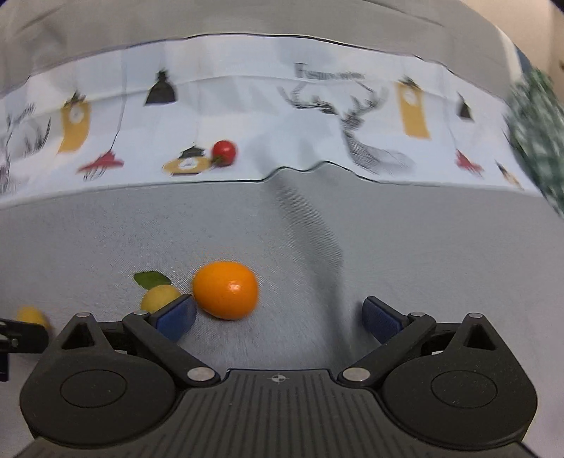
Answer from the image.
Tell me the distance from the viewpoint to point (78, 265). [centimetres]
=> about 17.2 centimetres
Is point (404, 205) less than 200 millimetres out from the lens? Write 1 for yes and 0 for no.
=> 0
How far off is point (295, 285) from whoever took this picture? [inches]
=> about 6.8 inches
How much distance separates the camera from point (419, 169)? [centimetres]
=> about 34.0 centimetres
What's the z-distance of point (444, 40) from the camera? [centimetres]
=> about 39.5 centimetres
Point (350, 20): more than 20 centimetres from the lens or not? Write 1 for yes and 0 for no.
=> 1
